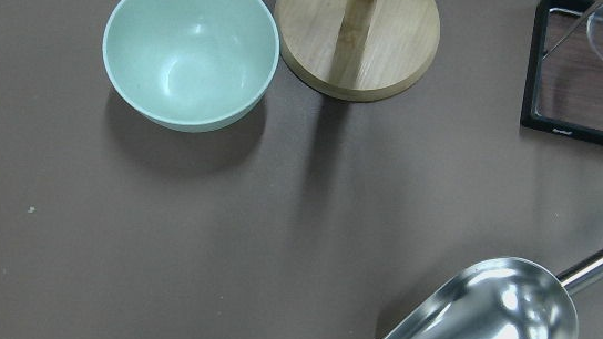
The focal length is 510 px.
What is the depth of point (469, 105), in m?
0.455
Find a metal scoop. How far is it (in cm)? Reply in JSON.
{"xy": [496, 332], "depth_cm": 38.7}
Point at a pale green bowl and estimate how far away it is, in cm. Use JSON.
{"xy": [192, 42], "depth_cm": 44.0}
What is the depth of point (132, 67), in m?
0.413
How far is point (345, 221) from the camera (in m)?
0.425
